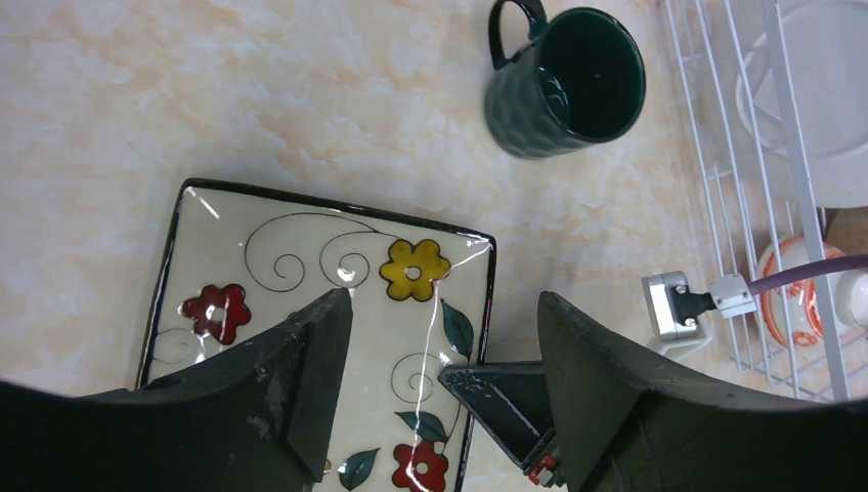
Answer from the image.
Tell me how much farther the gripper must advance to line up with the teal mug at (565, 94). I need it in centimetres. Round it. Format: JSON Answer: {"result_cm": 25}
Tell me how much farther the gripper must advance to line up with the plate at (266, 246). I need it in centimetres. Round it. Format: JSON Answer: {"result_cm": 10}
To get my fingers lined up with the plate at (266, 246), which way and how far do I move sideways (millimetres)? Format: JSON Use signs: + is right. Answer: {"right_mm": -113}
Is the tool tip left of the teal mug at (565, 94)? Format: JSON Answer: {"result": true}
